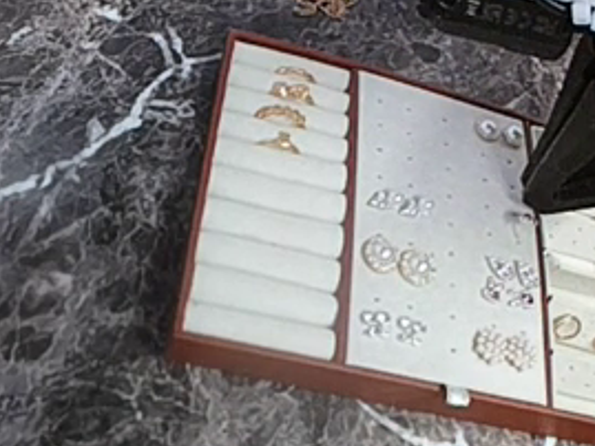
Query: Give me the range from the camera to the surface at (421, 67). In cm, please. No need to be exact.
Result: Seen from the camera, the surface at (421, 67) lies at a depth of 40 cm.
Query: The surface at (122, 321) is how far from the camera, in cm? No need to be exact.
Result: Relative to the camera, the surface at (122, 321) sits at a depth of 28 cm.
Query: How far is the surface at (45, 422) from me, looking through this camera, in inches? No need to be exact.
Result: Measured from the camera, the surface at (45, 422) is 10 in away.
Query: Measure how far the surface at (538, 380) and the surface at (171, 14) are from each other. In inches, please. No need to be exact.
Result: The segment joining the surface at (538, 380) and the surface at (171, 14) has a length of 10 in.
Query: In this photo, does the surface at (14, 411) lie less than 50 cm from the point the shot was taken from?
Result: yes
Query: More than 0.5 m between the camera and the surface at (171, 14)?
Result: no
